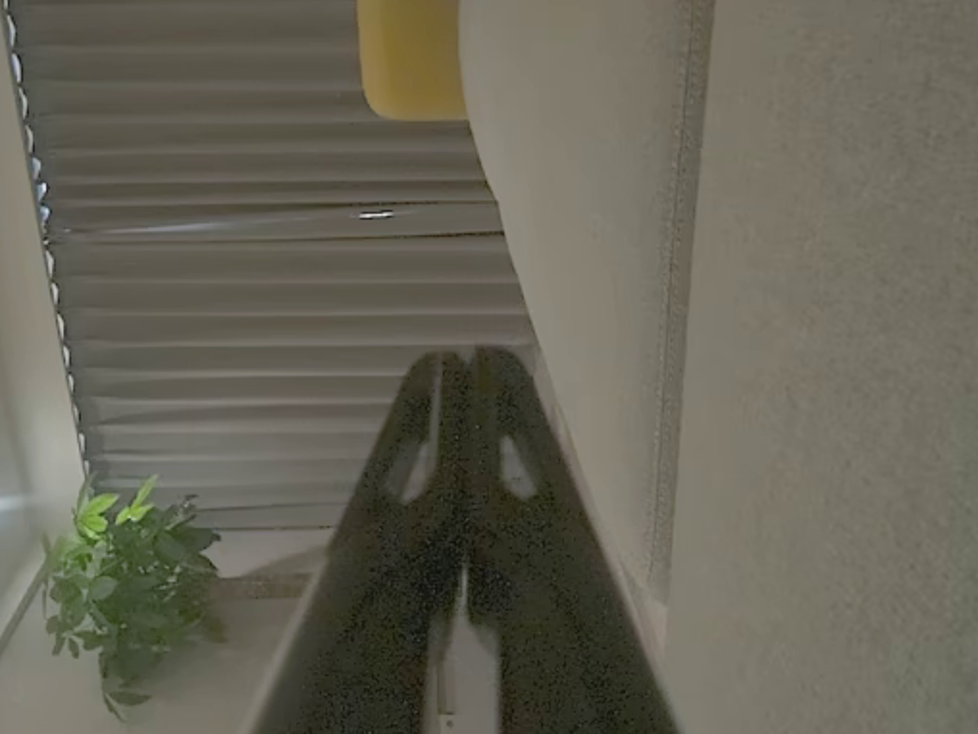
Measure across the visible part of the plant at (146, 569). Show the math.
Real size ≈ 70.0 cm
Endpoints: (55, 642), (201, 526)
Size in the image = √((201 - 55)² + (642 - 526)²) = 186 px
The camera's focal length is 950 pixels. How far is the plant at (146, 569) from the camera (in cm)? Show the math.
Depth = focal length · real size / size in the image = 950 · 70.0 / 186 = 357.5 cm
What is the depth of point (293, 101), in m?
3.820
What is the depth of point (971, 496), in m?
0.201
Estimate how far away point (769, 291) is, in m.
0.311
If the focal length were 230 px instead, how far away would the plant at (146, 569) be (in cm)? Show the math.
Depth = focal length · real size / size in the image = 230 · 70.0 / 186 = 86.6 cm
